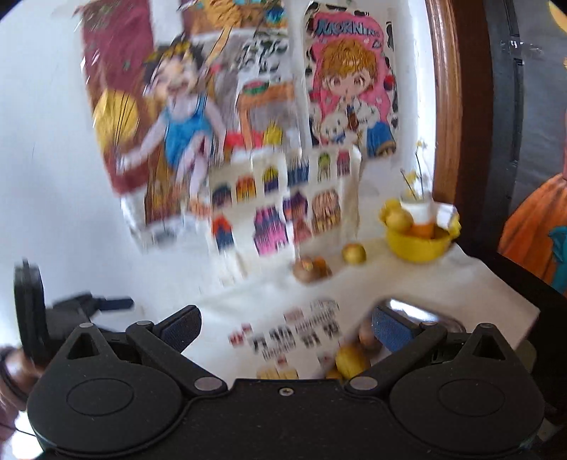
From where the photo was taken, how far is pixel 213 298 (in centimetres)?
59.3

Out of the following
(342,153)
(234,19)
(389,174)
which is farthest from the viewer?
(389,174)

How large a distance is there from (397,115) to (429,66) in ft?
0.558

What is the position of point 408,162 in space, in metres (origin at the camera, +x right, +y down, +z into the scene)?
(0.328, -0.218, 0.638)

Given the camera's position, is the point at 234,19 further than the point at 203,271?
No

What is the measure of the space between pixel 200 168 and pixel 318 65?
0.314m

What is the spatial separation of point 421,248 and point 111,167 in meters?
0.658

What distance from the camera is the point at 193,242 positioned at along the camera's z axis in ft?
1.705

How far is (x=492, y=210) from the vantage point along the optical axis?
0.667 m

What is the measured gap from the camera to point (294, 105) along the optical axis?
47.0 centimetres

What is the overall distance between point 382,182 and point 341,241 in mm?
192

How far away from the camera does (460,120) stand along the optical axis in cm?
48.6

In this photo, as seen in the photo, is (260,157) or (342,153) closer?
(260,157)

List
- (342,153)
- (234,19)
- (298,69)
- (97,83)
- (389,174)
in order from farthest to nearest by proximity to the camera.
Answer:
(389,174) > (342,153) > (298,69) > (234,19) > (97,83)

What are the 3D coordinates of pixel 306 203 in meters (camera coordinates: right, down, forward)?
(0.045, -0.087, 0.580)

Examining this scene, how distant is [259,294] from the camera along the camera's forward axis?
1.956ft

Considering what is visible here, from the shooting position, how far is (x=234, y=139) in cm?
45.7

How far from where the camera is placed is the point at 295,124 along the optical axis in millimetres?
488

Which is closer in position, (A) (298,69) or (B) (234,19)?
(B) (234,19)

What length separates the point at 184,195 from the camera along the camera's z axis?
1.528 ft

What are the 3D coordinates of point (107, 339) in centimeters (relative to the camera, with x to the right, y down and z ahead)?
(-5.8, 3.1, 6.7)

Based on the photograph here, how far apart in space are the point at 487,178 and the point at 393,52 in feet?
1.603

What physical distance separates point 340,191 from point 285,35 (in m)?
0.371
